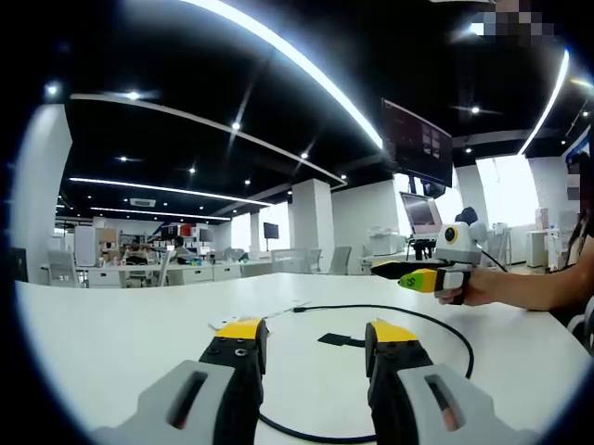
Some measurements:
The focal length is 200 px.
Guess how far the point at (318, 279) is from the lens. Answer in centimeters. 91.1 cm from the camera.
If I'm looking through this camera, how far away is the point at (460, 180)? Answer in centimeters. The point at (460, 180) sits about 358.6 cm away.
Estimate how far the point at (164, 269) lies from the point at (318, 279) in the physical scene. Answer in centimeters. I'd say 76.9 cm.
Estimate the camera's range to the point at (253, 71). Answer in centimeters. It's about 169.2 cm away.
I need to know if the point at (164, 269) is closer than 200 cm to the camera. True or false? true
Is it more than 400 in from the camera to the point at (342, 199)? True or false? false
